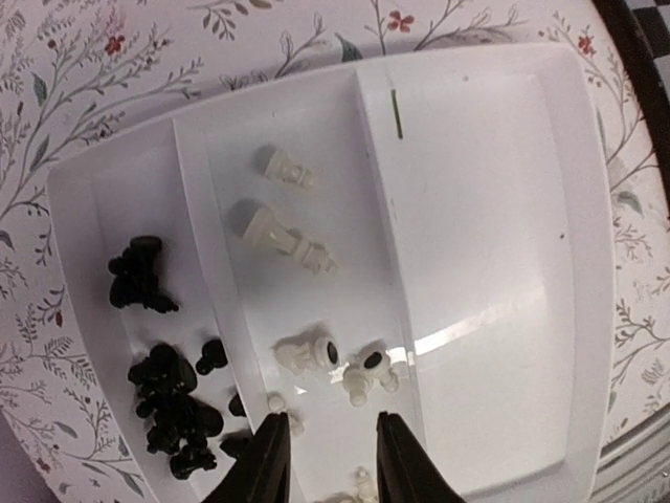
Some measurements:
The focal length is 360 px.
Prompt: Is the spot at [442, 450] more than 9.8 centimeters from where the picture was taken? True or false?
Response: True.

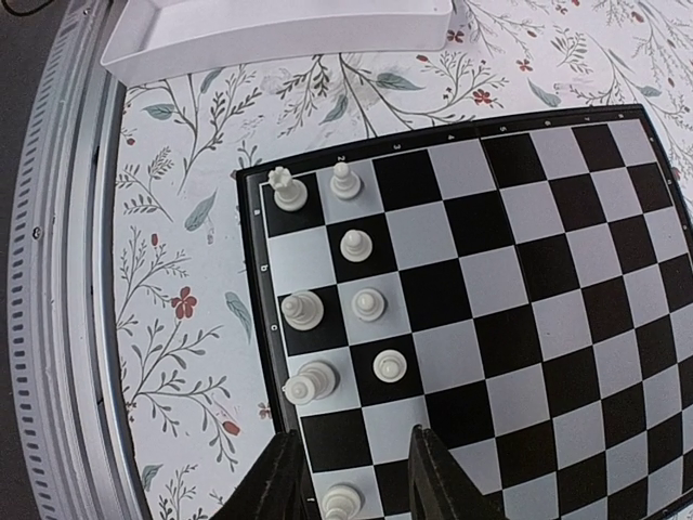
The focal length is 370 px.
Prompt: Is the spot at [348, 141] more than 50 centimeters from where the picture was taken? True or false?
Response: False.

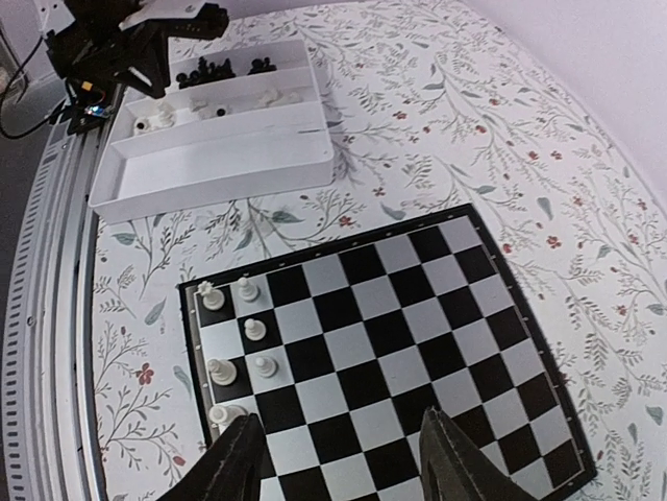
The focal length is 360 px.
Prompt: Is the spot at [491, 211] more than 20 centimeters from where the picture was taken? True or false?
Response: True.

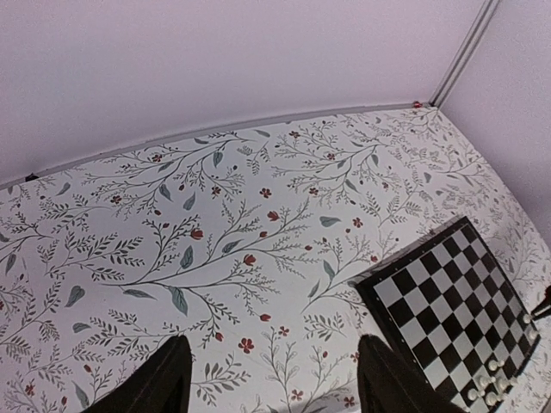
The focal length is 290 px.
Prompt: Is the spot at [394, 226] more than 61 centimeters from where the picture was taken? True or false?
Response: False.

